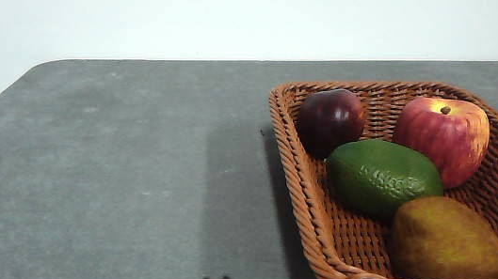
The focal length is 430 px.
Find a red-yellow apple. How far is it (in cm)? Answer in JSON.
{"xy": [442, 136], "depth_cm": 32.5}
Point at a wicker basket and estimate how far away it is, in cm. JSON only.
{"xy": [323, 233], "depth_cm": 22.9}
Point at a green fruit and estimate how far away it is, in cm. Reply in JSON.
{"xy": [381, 177], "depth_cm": 30.0}
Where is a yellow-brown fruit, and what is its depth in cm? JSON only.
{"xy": [448, 240], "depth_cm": 23.9}
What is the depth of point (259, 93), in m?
0.58
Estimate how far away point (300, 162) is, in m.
0.30
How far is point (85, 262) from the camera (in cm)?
30.0
